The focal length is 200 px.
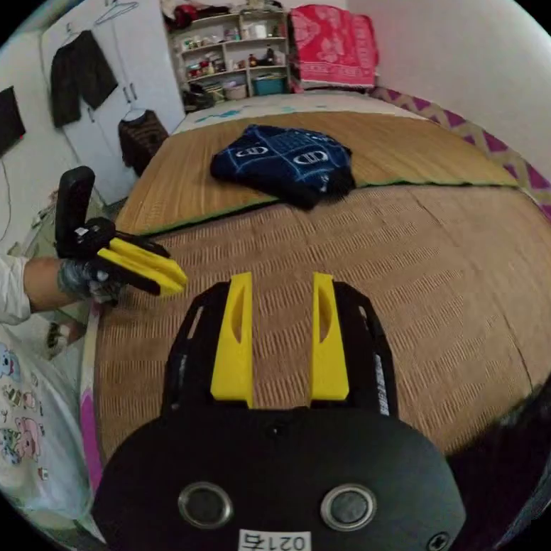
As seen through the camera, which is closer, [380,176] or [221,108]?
[380,176]

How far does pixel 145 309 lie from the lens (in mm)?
315

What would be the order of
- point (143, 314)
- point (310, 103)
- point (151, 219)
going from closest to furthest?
point (143, 314) < point (151, 219) < point (310, 103)

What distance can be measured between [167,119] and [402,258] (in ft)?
7.826

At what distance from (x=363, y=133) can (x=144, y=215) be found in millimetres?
944

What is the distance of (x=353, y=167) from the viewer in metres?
0.529

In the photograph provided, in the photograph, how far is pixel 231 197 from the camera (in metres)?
0.471

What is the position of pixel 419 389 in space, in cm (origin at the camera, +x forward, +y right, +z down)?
(20.7, 19.9, 15.8)

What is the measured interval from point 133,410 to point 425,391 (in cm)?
42.5

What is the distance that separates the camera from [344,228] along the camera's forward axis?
385mm

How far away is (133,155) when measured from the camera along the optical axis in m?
1.717

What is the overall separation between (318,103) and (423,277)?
1.715 m

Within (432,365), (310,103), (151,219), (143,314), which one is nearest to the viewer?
(432,365)

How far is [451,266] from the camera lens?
0.310m

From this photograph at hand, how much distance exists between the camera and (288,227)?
39.7 cm

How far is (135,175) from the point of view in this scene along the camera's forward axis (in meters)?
1.935

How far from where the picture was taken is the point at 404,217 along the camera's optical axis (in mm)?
394

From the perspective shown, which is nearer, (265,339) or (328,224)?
(265,339)

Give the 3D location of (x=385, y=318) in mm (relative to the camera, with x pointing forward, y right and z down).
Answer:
(273, 165, 65)

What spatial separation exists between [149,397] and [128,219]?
484mm

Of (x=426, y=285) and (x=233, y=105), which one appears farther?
(x=233, y=105)

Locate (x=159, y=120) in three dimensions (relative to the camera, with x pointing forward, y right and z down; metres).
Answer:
(1.504, -1.209, -1.584)

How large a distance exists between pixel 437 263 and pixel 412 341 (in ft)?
0.596
